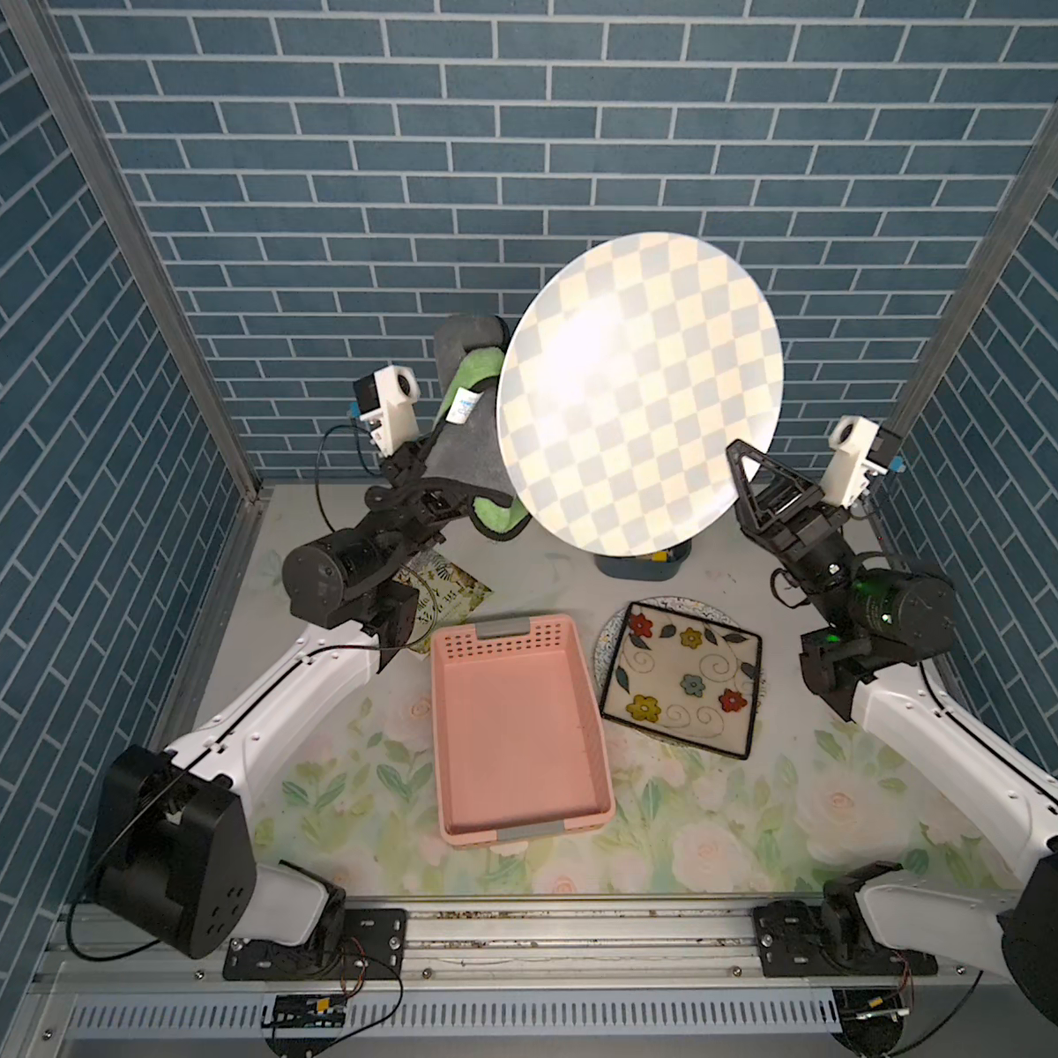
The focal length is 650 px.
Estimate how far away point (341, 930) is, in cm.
68.8
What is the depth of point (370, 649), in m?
0.564
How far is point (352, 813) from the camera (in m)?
0.855
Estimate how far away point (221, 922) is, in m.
0.442
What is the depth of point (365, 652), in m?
0.560
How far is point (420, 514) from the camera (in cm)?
50.8
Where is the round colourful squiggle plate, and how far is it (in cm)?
(606, 645), 100.1 cm
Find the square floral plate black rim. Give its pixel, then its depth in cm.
(694, 681), 95.7 cm
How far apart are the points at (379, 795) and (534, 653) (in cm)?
29.2
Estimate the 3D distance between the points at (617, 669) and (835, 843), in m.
0.353
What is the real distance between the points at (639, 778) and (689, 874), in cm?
12.8
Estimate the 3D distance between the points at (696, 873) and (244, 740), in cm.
60.3
